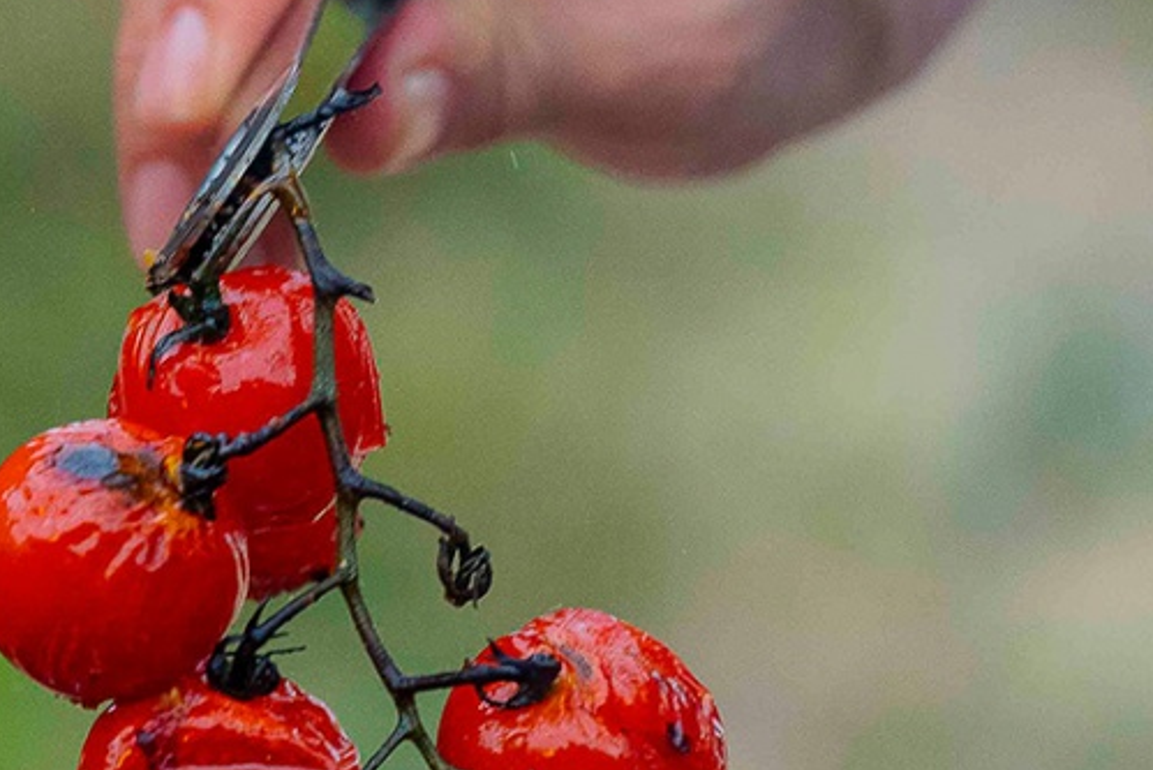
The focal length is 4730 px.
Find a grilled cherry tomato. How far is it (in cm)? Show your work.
Location: (246, 403)
Endpoints: (218, 287), (324, 567)
Apparent span = √((324 − 218)² + (567 − 287)²) = 299 px
True span ≈ 3.4 cm
Depth = focal length × true span ÷ apparent span = 4730 × 3.4 ÷ 299 = 53.8 cm
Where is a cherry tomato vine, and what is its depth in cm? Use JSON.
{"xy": [294, 764], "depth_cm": 53.1}
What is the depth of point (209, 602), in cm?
53.0
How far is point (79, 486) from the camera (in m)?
0.526
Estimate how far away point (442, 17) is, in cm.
68.7
